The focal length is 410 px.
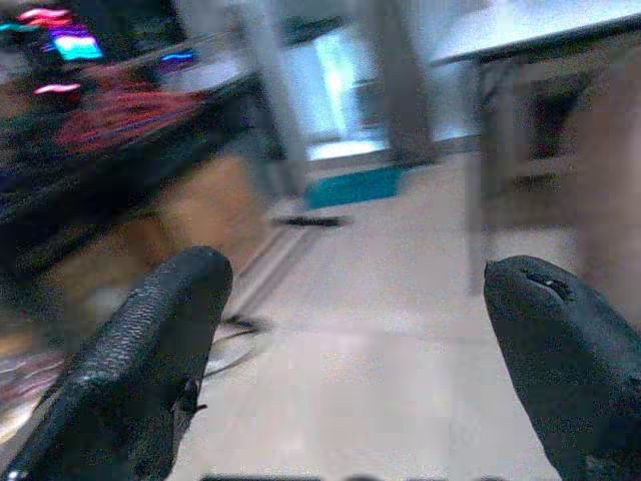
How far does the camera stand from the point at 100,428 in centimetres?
5.8

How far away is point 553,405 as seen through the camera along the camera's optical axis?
7.3 cm

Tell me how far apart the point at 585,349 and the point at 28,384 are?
1.264 meters

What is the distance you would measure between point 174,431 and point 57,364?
1.227 meters

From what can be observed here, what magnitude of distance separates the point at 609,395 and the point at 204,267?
70 mm

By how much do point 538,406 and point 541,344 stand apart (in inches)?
0.48

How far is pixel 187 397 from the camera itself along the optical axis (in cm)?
7.4

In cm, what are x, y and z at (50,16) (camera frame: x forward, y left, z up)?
(118.2, 79.4, 65.2)

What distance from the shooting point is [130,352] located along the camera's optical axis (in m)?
0.061

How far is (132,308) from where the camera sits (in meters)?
0.065

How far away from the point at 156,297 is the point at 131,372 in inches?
0.47

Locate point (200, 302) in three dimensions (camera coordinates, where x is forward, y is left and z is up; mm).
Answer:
(78, 23, -12)

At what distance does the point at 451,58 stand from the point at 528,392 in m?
0.954

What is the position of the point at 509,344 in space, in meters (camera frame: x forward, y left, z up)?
(0.085, -0.038, -0.021)

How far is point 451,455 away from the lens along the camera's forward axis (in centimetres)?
89.6

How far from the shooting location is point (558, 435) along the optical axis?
72 mm

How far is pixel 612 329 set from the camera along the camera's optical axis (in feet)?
0.204

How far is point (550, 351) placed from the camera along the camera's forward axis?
0.237 feet
